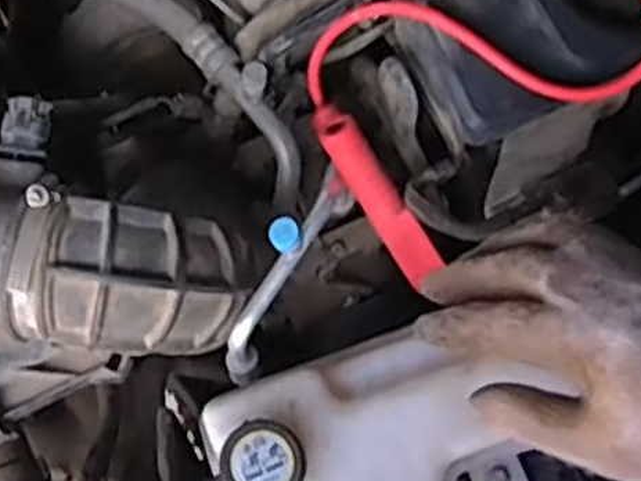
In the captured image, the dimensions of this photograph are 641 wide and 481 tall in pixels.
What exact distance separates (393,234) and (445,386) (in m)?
0.11

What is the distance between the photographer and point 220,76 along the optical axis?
0.63 m

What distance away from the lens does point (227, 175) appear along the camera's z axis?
680 millimetres

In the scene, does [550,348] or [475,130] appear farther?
[475,130]

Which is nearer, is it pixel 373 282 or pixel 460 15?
pixel 460 15

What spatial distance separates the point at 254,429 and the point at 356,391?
7.3 centimetres

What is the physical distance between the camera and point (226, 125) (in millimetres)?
661

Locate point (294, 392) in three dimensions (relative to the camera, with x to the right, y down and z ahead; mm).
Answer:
(-17, 93, 573)

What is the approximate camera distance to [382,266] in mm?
687

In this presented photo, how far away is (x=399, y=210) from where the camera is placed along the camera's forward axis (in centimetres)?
61.3

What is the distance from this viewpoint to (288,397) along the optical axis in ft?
1.88

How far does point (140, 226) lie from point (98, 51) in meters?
0.30

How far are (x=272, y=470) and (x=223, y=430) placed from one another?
51 mm

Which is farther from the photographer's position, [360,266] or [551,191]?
[360,266]

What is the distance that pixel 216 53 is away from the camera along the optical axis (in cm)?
62.9

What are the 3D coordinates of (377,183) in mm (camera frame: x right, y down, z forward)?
(35, -36, 600)

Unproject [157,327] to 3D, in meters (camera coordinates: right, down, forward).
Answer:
(-0.092, 0.049, 0.521)

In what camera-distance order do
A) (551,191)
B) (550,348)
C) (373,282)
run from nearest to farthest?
1. (550,348)
2. (551,191)
3. (373,282)

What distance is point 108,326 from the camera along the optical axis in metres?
0.51

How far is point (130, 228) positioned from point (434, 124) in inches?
8.97

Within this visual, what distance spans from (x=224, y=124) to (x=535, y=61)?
0.705 feet

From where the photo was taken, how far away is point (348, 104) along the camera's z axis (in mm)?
689

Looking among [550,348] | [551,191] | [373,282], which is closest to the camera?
[550,348]
